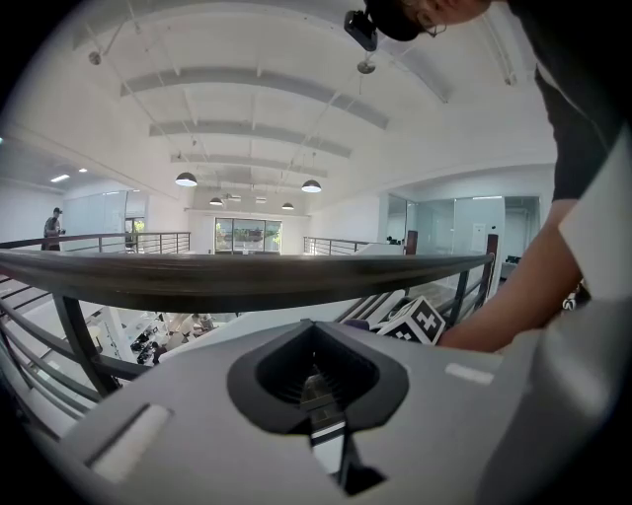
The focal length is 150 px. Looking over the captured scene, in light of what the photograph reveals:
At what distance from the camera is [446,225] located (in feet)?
11.178

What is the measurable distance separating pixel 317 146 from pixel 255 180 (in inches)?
126.27

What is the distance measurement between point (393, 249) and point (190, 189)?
7781mm

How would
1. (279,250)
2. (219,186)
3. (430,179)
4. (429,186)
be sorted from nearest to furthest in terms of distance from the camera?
(430,179) → (429,186) → (219,186) → (279,250)

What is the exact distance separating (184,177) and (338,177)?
4192 millimetres

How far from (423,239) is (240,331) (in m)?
5.111

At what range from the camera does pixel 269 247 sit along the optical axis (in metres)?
7.357

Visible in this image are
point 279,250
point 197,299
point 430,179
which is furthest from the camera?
point 279,250

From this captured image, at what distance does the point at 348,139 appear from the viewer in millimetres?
3232

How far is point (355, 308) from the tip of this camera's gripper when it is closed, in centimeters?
220.1

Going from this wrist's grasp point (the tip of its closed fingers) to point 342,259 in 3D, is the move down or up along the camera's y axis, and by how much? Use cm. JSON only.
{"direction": "up", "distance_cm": 4.3}

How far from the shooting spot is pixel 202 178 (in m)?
4.639

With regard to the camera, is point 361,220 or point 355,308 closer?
point 355,308

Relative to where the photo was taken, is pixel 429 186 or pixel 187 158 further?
pixel 187 158

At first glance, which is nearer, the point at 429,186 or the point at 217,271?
the point at 217,271

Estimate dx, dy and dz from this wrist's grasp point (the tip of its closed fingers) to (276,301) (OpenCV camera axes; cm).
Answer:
(-5.5, 0.8, 7.0)

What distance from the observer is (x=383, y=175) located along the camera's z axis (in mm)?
2888

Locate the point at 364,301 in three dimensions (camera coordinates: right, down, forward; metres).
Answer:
(0.760, 0.749, 2.171)

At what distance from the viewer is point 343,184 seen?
4.315 m

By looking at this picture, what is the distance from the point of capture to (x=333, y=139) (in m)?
3.291

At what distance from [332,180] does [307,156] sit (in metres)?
1.234

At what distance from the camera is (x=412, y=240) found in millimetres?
2406

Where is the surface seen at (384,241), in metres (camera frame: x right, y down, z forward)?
(1.732, -0.280, 3.540)

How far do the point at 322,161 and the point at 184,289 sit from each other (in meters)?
5.099

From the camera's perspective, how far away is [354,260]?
0.219 metres

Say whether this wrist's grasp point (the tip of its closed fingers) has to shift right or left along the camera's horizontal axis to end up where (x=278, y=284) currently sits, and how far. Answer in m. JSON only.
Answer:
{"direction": "left", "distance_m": 0.051}

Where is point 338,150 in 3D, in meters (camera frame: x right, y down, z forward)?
(0.636, -2.799, 3.635)
